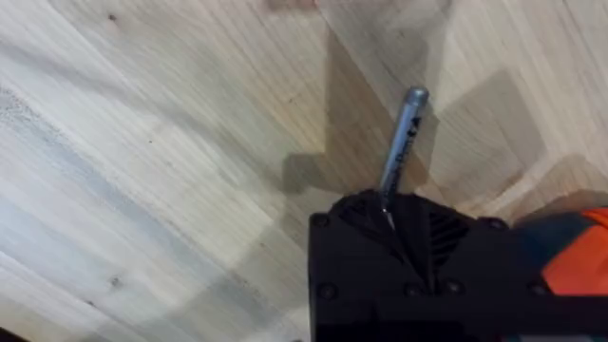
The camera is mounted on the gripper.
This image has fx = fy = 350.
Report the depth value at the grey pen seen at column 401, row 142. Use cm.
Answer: Somewhere near 18.9 cm.
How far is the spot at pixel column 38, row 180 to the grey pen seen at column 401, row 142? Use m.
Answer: Close to 0.198 m.
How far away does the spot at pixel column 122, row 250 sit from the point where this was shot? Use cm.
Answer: Looks like 21.4 cm.
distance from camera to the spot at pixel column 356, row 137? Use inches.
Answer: I'd say 7.5 in.
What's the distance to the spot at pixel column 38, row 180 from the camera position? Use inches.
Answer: It's about 7.4 in away.
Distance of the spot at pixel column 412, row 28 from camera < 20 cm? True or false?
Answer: true
